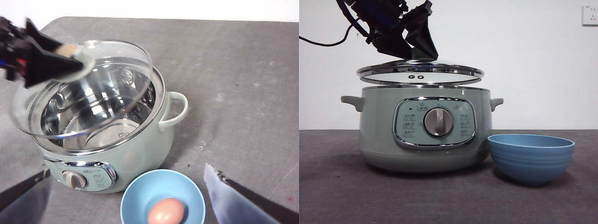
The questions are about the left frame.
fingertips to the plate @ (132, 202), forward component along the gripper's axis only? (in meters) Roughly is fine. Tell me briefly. That'd be 0.20 meters.
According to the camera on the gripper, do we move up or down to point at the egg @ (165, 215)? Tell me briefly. Needs to go down.
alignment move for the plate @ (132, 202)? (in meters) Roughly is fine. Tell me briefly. I'd say 0.00 meters to the right and 0.17 meters down.
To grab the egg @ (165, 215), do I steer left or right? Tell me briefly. Pretty sure it's right.
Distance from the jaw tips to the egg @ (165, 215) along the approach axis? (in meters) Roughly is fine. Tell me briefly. The egg @ (165, 215): 0.17 meters.
